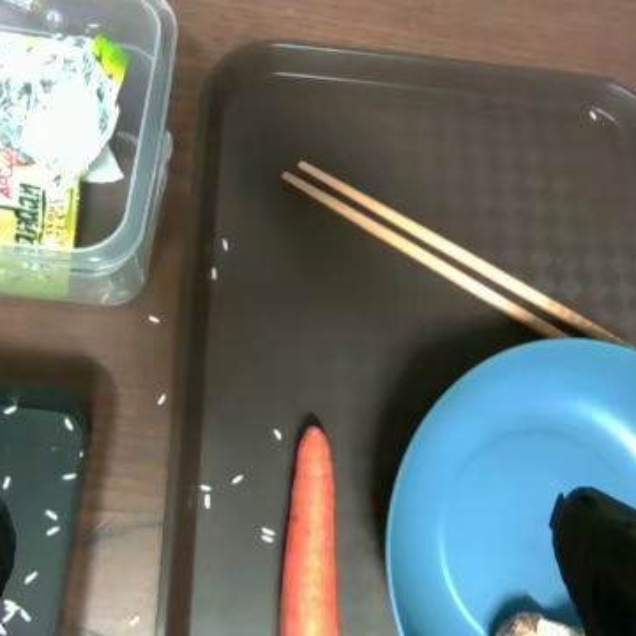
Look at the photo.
Find: distance between gripper tips and the plate at pixel (569, 416).
[A] 7 in
[B] 3 in
[C] 5 in
[D] 11 in
D

